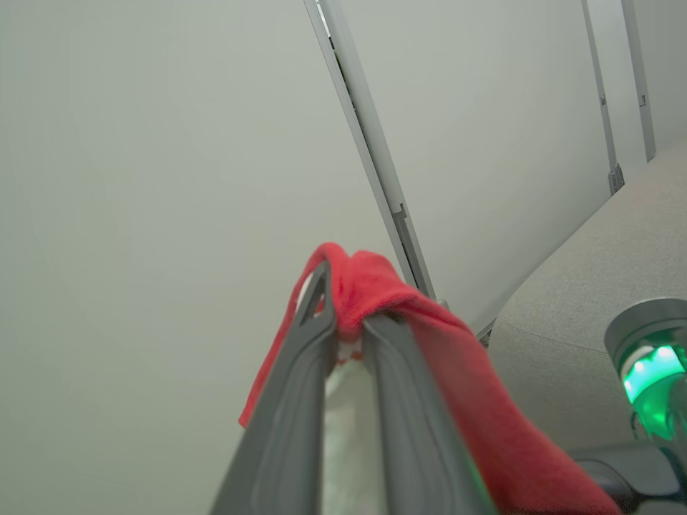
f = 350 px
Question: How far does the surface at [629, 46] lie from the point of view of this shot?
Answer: 1158 mm

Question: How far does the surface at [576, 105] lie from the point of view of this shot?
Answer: 1154 mm

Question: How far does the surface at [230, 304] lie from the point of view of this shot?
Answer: 582 mm

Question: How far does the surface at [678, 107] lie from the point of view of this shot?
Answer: 1131 mm

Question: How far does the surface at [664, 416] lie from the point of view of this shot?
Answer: 116 mm

